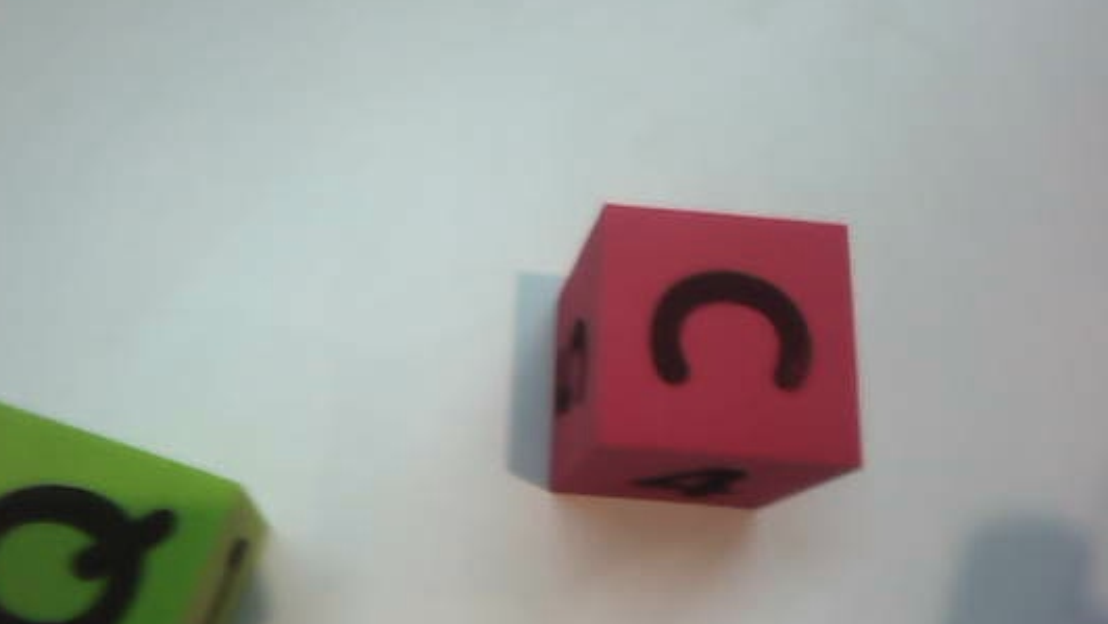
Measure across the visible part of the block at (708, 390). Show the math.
Actual size ~ 6.5 cm
Endpoints: (703, 502), (717, 213)
Size in pixels = sqrt((717 - 703)**2 + (502 - 213)**2) = 289 px
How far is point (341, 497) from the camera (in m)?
0.218
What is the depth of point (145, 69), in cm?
24.8
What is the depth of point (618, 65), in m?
0.261
